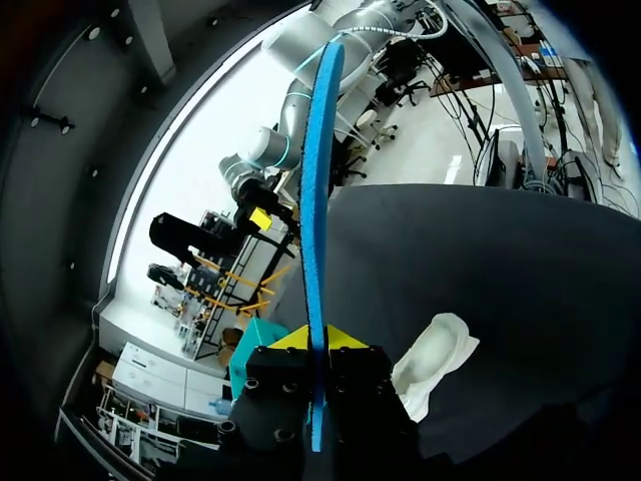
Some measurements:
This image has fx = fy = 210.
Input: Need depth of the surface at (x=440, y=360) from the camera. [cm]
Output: 26 centimeters.
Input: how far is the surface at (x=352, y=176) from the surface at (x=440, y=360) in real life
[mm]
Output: 2777 millimeters.
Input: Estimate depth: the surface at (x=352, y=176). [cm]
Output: 279 centimeters.
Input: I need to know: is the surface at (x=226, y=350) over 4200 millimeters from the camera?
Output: Nope.
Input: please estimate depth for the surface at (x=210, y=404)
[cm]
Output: 203 centimeters.
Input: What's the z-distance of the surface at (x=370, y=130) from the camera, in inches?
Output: 117 inches.
